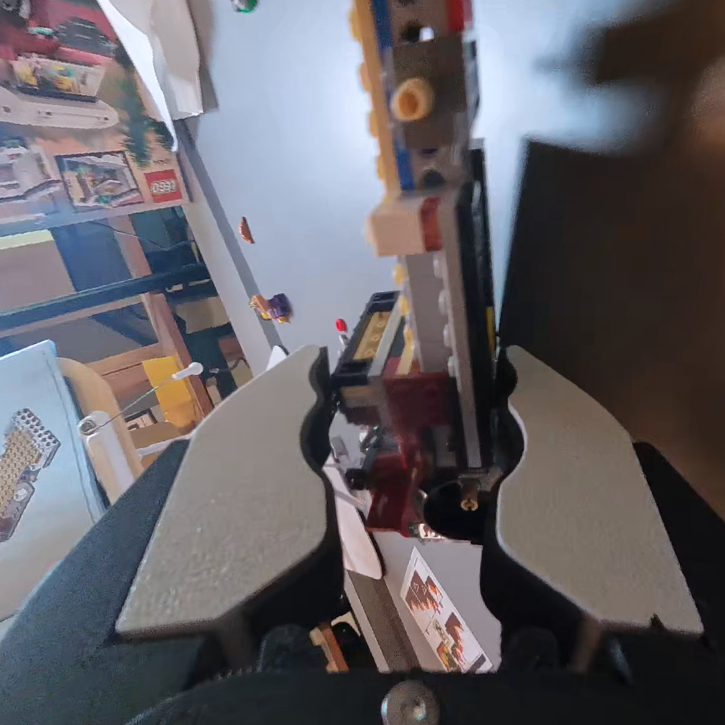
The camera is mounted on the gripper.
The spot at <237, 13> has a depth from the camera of 0.28 meters.
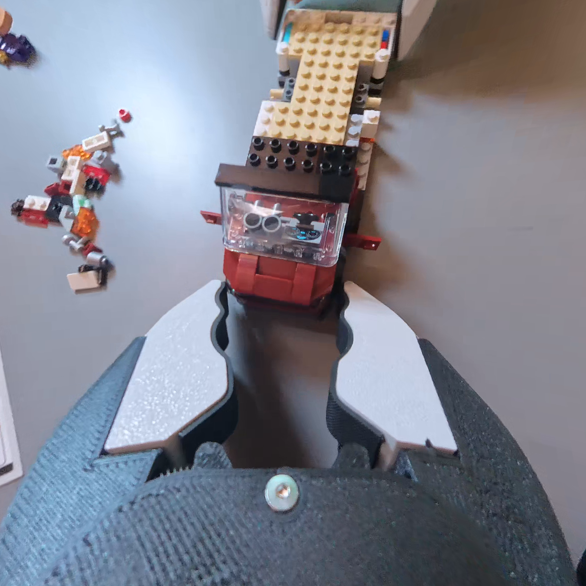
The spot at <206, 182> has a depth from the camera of 0.17 meters.
